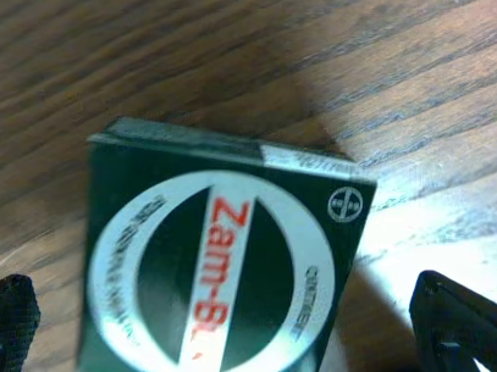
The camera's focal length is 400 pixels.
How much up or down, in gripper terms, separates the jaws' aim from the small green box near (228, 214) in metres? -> Estimate: 0.023 metres up.
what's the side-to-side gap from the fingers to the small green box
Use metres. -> Best guess: 0.004 metres right.
